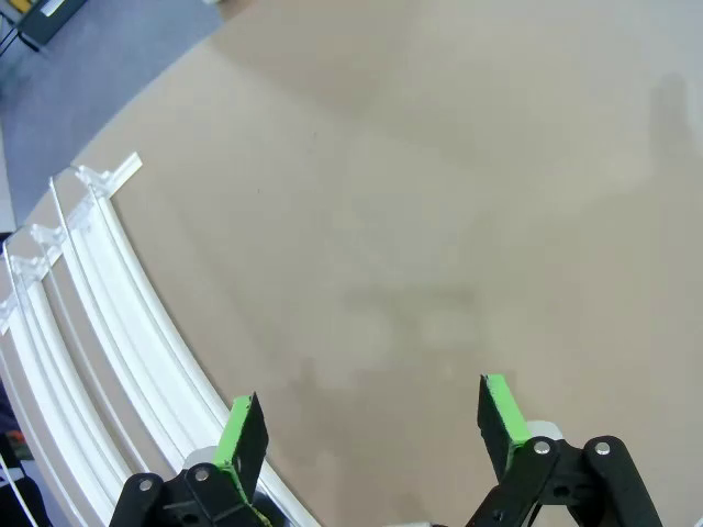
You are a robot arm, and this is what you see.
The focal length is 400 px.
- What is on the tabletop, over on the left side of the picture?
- A white rack-like object with clear plastic parts
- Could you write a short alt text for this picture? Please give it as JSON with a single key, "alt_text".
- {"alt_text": "Wrist camera view of two black and green gripper fingers above a mostly bare tan surface, with a white slatted object at the left."}
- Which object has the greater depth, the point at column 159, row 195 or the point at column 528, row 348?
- the point at column 159, row 195
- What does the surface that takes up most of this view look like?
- It is a plain, smooth tan surface with some soft shadows and faint reflections on it.
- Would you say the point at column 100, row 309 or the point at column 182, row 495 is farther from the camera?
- the point at column 100, row 309
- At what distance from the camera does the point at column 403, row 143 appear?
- approx. 26.0 cm
